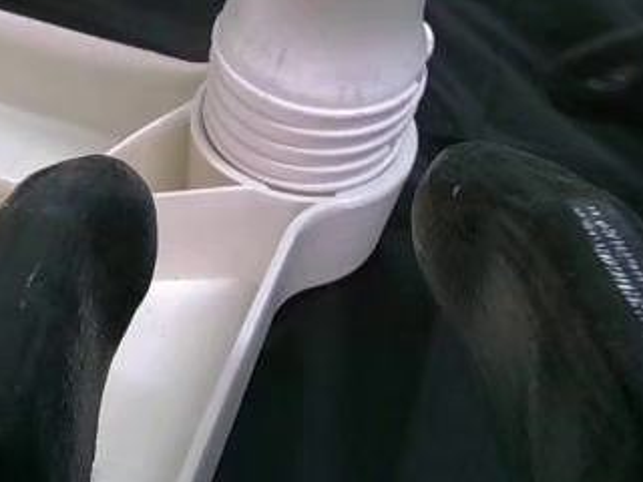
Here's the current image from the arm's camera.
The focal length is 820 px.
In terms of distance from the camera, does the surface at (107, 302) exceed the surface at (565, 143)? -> no
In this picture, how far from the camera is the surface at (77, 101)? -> 203 millimeters
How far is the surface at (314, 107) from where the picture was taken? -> 162 millimeters
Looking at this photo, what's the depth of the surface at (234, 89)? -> 165 millimeters
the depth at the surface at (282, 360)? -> 171 millimeters
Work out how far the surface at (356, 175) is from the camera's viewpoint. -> 173 millimeters
